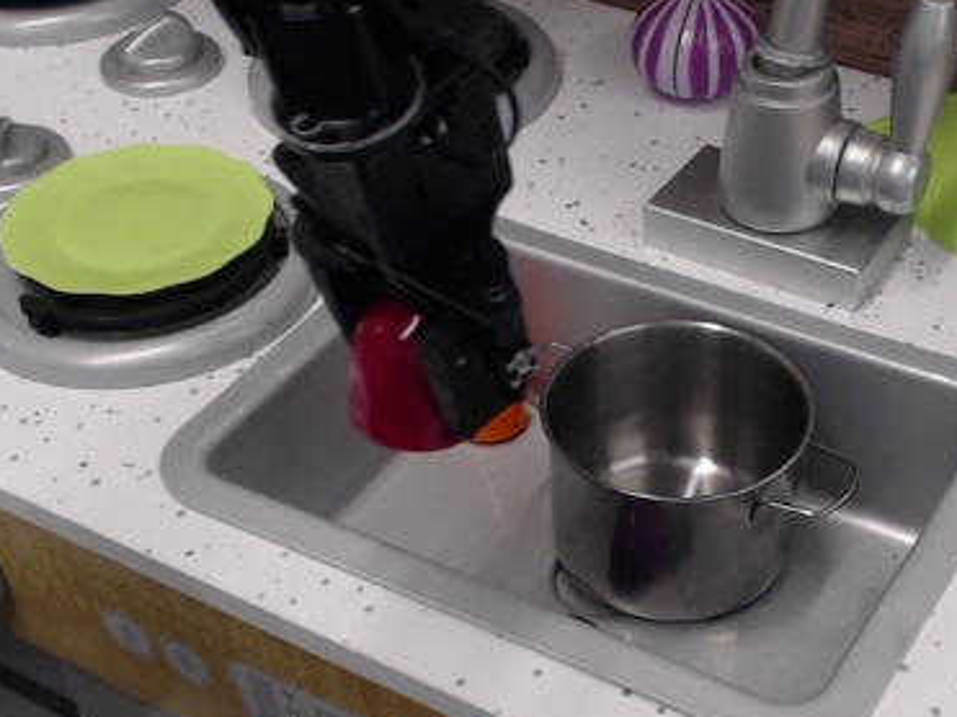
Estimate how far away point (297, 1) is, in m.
0.371
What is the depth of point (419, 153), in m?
0.412
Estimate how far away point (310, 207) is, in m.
0.463
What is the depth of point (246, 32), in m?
0.383
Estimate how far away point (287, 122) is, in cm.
39.8
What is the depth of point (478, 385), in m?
0.468
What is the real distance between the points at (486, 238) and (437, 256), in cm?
1.4
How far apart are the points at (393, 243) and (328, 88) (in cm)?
5.1
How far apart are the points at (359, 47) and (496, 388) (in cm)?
12.6
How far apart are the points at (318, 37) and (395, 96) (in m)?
0.028
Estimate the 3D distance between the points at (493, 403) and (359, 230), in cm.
7.4
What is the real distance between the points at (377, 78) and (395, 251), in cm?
5.6
